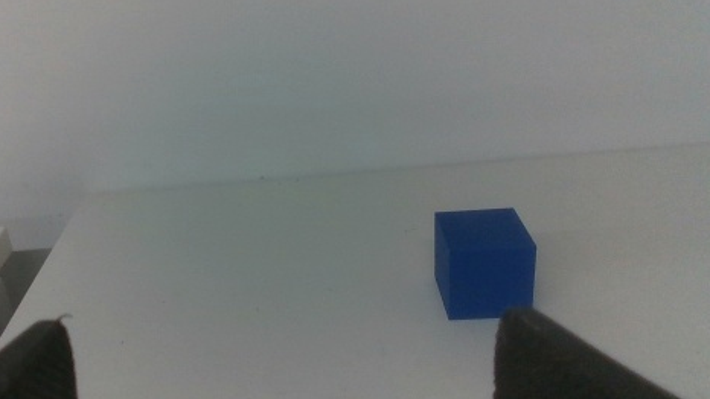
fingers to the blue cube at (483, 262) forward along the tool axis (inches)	10.1
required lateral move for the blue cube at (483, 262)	right
